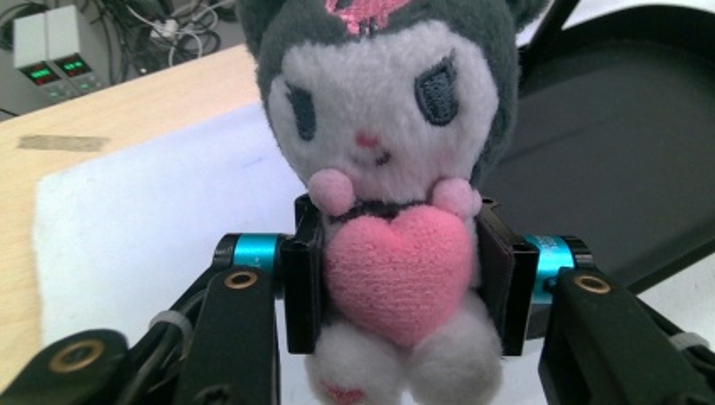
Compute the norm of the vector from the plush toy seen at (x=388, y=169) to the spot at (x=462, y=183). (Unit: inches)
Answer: About 0.5 inches.
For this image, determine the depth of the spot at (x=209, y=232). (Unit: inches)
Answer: Somewhere near 8.6 inches.
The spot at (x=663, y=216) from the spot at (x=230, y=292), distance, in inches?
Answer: About 10.0 inches.
